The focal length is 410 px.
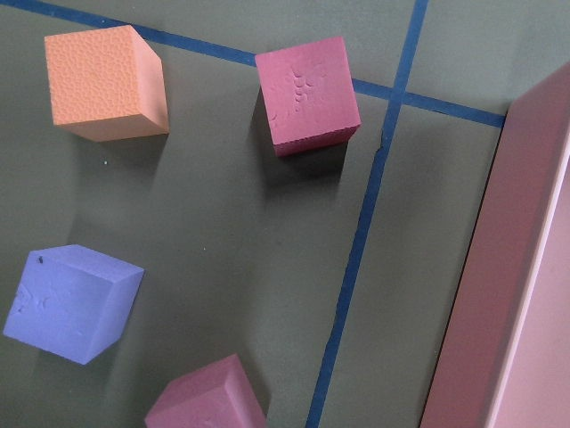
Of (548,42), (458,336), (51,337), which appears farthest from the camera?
(548,42)

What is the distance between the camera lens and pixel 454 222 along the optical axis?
12.93 inches

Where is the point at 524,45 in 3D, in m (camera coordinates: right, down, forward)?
(0.190, -0.133, 0.328)

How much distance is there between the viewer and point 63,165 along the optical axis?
1.097 feet

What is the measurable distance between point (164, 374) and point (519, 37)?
39.3cm

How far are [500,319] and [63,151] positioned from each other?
1.119 ft

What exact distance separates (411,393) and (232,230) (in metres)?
0.193

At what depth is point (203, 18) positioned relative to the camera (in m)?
0.333

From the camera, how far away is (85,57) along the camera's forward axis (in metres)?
0.274

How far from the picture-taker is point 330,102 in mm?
273

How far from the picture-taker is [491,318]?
259 mm

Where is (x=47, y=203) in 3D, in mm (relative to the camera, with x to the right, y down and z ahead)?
(-194, -7, 335)

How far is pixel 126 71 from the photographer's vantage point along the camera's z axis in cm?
27.4

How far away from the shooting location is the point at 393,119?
33.0 cm

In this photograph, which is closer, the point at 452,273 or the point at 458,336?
the point at 458,336

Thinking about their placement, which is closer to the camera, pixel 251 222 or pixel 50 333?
pixel 50 333

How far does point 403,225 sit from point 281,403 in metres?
0.173

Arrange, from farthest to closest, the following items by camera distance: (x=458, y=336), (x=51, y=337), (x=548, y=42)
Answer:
(x=548, y=42) → (x=458, y=336) → (x=51, y=337)

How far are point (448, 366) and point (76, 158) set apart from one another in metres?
0.333

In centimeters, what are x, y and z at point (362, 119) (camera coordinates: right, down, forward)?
(6.1, -7.5, 33.0)

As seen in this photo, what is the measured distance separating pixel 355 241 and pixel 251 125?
4.93 inches

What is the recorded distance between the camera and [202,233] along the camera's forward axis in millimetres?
332

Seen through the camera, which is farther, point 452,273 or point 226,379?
point 452,273
